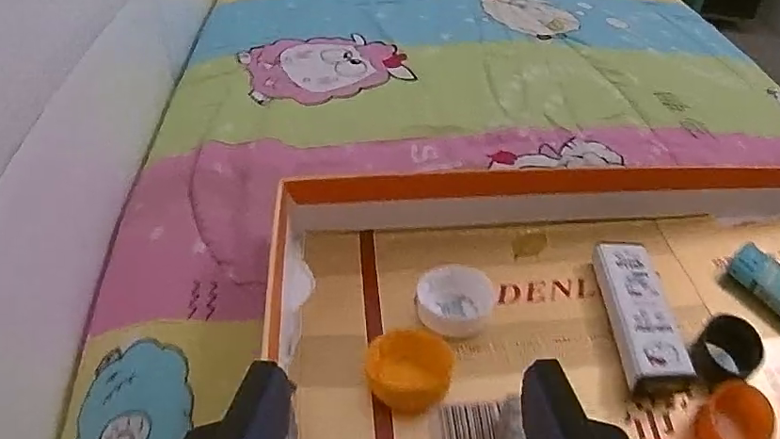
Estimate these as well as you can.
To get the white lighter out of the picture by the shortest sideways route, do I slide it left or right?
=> right
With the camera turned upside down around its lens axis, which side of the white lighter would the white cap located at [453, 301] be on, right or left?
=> right
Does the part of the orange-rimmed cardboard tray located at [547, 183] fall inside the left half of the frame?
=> no
